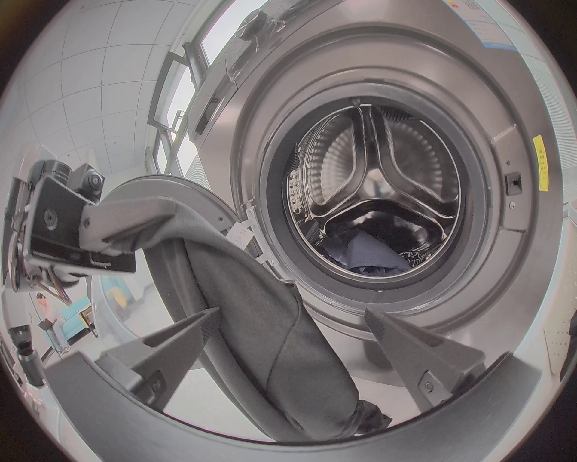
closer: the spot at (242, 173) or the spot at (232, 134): the spot at (232, 134)
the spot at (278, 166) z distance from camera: 24 centimetres
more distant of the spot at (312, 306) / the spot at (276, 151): the spot at (312, 306)
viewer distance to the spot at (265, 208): 26 centimetres
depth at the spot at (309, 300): 31 centimetres
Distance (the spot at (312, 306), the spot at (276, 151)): 30 centimetres
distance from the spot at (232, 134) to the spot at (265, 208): 14 centimetres
